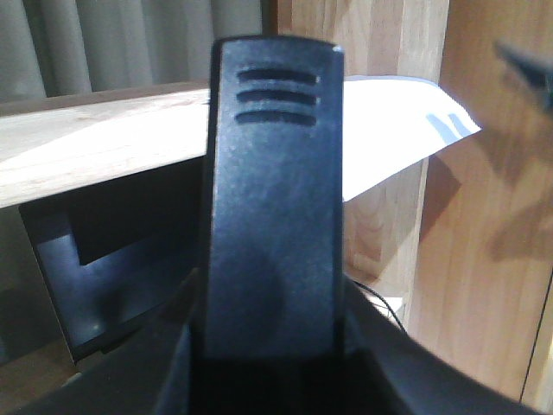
[INFO] the wooden panel seen at 492,217 depth (from camera): 67.3 cm
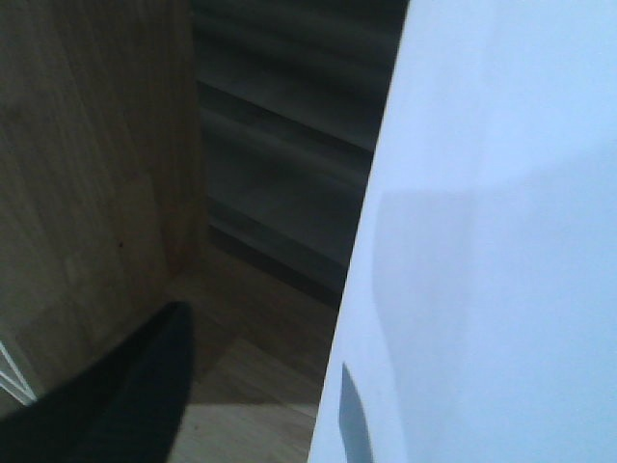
[INFO] the paper seen at 500,222 depth (from camera): 8.7 cm
